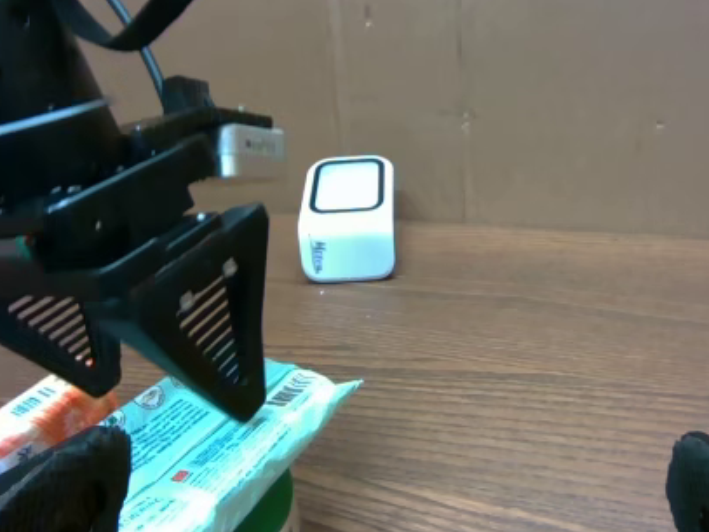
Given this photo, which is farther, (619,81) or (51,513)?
(619,81)

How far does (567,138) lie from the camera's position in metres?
0.558

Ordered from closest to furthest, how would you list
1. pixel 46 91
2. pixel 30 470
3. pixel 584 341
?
pixel 30 470, pixel 46 91, pixel 584 341

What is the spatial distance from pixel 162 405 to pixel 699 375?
0.338 m

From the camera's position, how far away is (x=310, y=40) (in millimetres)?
623

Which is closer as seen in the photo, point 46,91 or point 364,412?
point 46,91

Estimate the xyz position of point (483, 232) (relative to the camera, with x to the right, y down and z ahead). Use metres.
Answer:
(0.144, -0.037, 0.616)

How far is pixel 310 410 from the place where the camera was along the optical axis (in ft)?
0.773

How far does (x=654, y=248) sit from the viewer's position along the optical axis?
53.8 centimetres

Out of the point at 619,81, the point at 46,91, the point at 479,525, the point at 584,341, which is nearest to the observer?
the point at 46,91

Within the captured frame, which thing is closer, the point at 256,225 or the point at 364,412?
the point at 256,225

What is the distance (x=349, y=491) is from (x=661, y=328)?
0.270 metres

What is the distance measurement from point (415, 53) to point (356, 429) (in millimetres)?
398

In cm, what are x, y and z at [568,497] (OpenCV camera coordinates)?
(11.6, 12.5, 29.7)

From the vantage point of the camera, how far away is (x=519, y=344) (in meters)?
0.423

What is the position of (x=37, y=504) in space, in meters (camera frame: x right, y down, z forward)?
(-0.041, 0.031, 0.077)

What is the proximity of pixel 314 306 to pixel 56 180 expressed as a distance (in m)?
0.337

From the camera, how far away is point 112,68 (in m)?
0.761

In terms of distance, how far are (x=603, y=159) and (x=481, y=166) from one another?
12.7 cm

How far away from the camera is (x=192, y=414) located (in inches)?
9.36

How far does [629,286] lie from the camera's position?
0.480 meters

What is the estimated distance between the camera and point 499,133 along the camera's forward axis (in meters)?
0.584

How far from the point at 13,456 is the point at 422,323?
28.6cm
